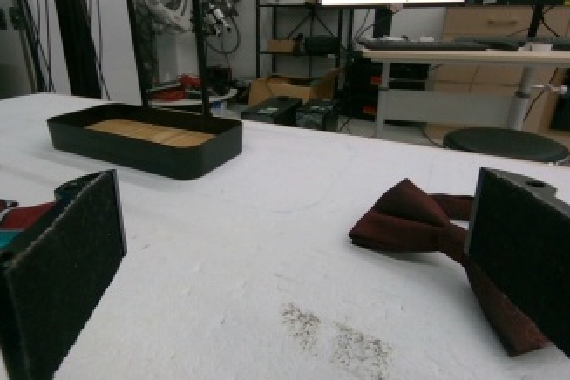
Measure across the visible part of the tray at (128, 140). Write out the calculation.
True span ≈ 19.7 cm
Edge pixels: (50, 126), (238, 153)
Span in the image = √((238 − 50)² + (153 − 126)²) = 190 px
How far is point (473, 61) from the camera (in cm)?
125.5
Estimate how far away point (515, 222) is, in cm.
7.4
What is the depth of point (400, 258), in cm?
21.8
